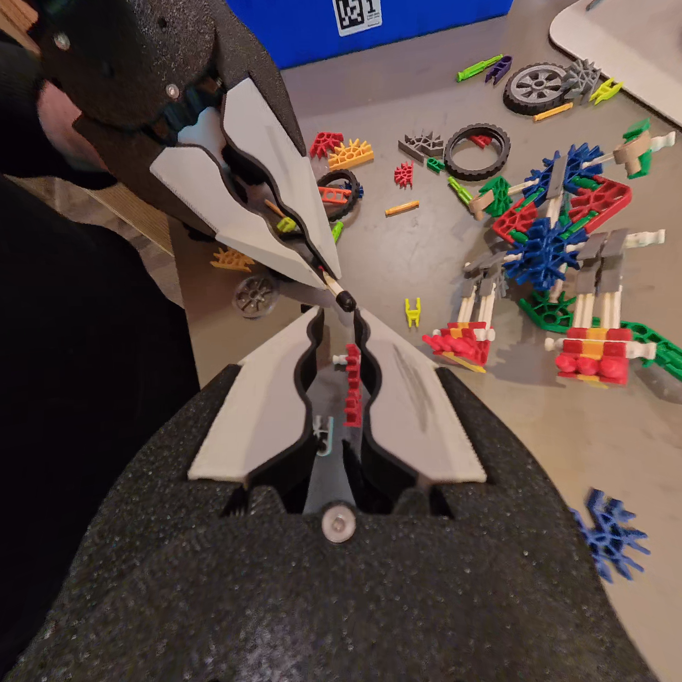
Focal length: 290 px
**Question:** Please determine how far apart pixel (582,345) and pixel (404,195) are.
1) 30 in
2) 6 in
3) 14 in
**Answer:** 2

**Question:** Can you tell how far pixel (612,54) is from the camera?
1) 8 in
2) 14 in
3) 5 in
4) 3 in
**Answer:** 1

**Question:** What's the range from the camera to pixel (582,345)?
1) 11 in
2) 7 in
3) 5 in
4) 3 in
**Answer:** 3

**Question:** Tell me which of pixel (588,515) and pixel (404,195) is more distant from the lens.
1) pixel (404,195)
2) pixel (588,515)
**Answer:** 1

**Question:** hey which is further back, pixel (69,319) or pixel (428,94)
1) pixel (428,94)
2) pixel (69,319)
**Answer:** 1

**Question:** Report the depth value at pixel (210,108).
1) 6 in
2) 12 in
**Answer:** 1

